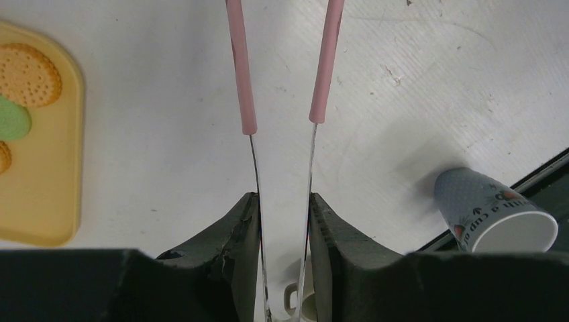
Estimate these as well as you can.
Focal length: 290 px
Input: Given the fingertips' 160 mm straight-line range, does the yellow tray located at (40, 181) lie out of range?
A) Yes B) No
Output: A)
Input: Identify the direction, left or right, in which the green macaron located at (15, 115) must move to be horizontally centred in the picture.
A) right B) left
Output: A)
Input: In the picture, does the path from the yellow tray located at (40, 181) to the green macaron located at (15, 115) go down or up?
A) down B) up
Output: B)
